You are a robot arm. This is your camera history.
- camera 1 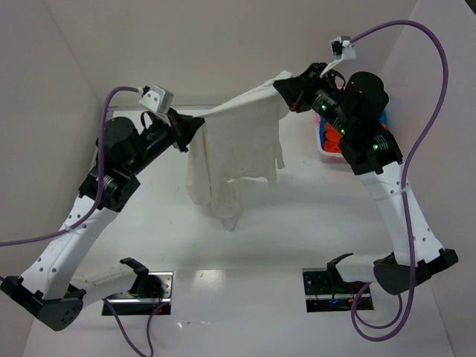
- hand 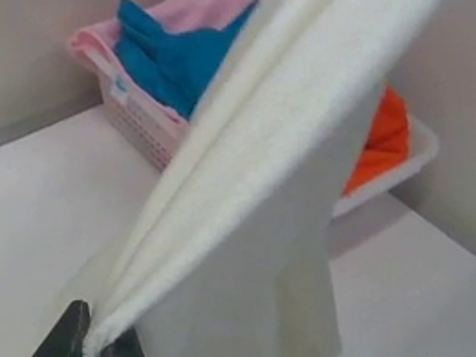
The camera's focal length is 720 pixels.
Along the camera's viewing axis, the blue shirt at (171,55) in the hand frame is 0.843m out.
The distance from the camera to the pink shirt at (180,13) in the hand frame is 0.893m.
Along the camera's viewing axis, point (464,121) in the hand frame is 0.837m out.
